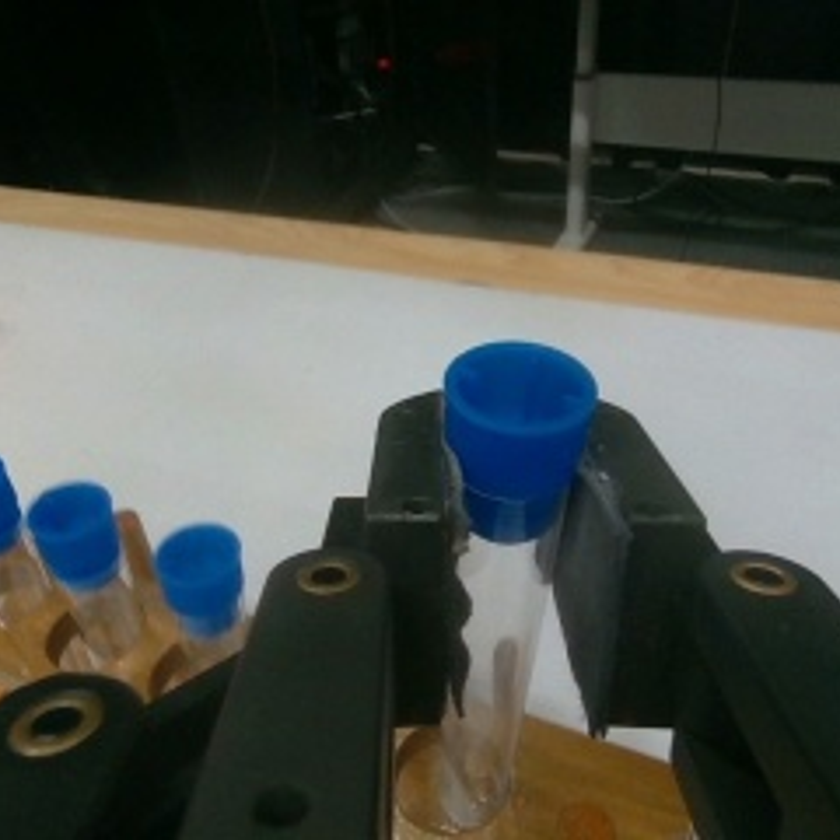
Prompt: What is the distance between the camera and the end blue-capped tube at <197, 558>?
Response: That's 14.7 cm.

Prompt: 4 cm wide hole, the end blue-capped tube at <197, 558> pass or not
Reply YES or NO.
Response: YES

